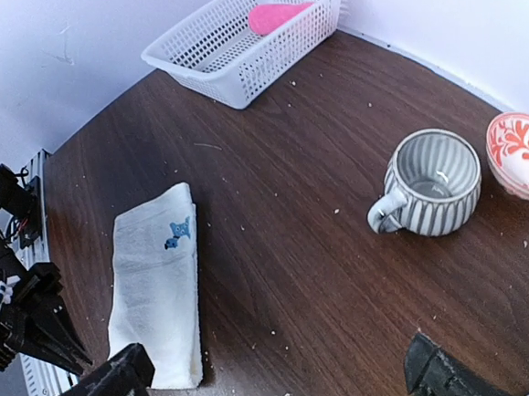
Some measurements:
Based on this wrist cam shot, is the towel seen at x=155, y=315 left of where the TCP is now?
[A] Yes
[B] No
[A] Yes
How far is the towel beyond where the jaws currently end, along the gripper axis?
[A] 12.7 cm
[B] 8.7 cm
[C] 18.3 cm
[C] 18.3 cm
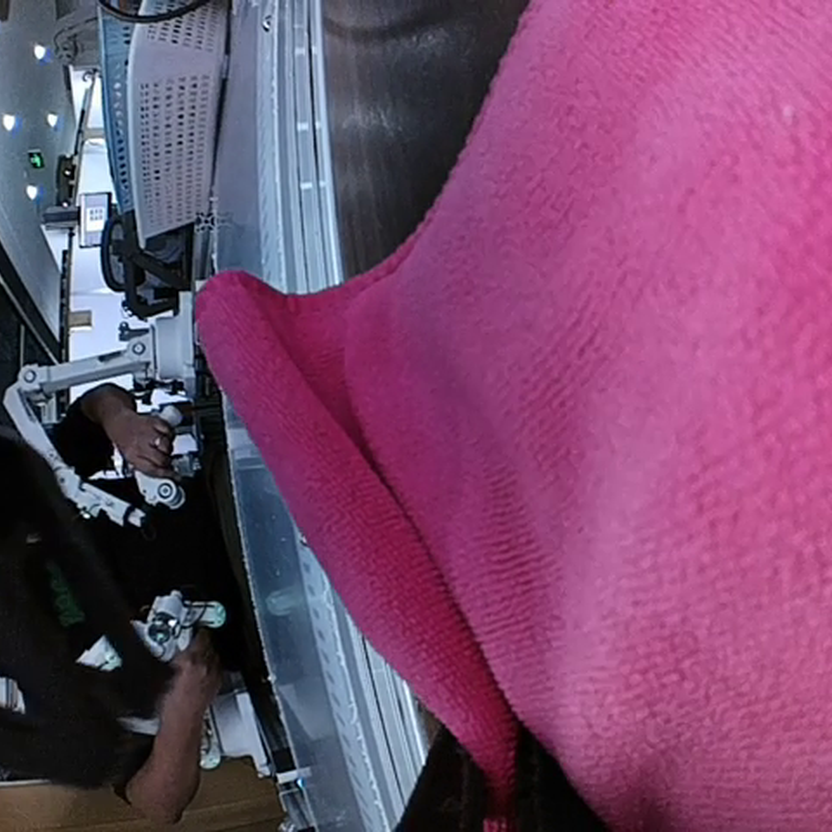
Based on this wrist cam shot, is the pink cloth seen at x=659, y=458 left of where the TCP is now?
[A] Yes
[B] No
[B] No
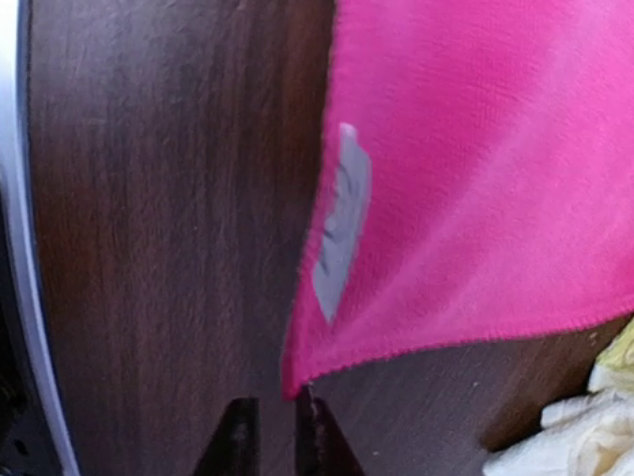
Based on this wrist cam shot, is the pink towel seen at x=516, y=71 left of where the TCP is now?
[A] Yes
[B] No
[B] No
